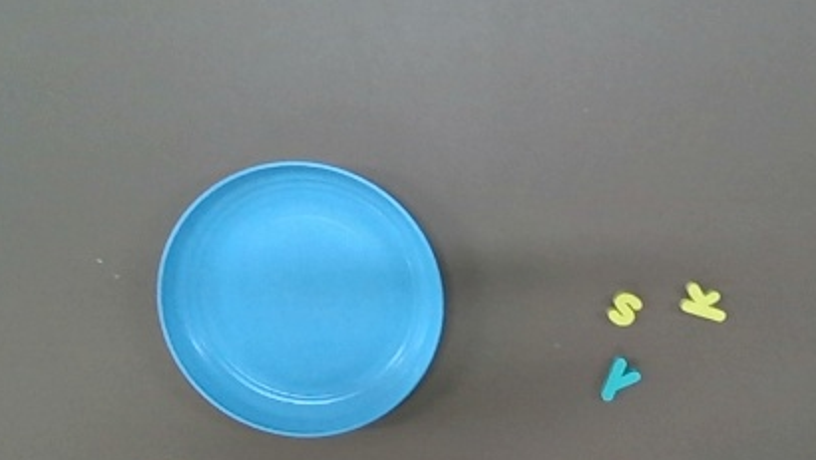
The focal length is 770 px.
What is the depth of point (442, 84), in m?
0.527
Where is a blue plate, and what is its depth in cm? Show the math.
Position in the image: (301, 297)
Endpoints: (200, 198), (401, 399)
Apparent size = √((401 - 200)² + (399 - 198)²) = 284 px
True size ≈ 19.8 cm
Depth = focal length × true size / apparent size = 770 × 19.8 / 284 = 53.7 cm
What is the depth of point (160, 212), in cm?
54.6
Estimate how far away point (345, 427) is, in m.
0.556
